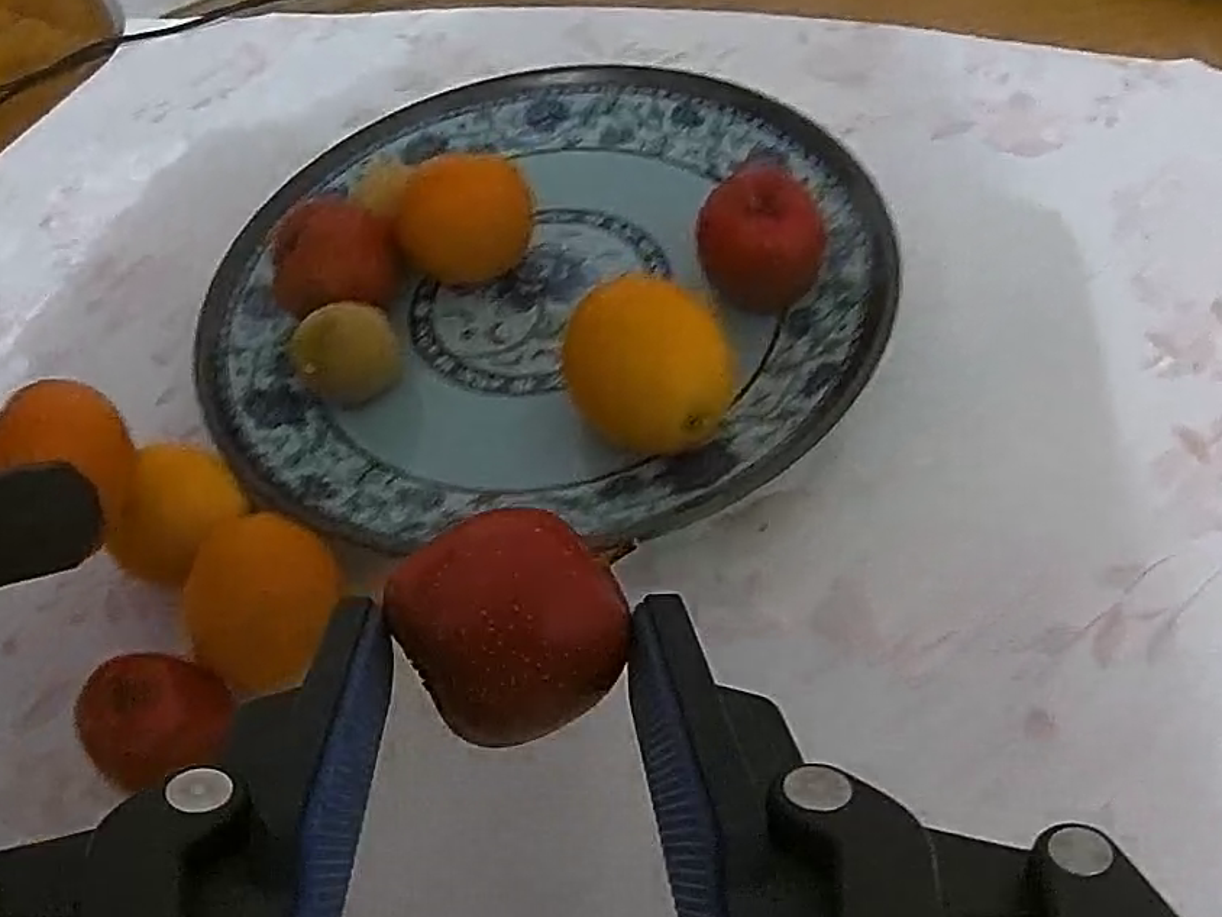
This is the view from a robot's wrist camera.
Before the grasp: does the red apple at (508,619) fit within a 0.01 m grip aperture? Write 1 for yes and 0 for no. 0
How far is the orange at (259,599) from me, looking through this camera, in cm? 15.6 cm
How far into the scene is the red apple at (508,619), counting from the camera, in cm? 10.8 cm
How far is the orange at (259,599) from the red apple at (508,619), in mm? 67 mm
